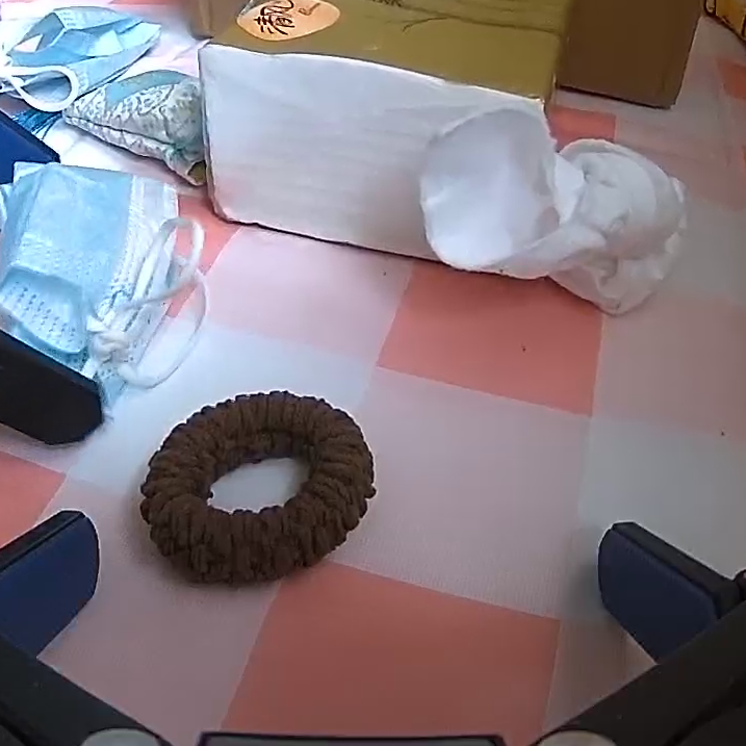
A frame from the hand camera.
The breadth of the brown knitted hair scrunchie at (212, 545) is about 5 cm.
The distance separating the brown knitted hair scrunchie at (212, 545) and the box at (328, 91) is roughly 12 cm.
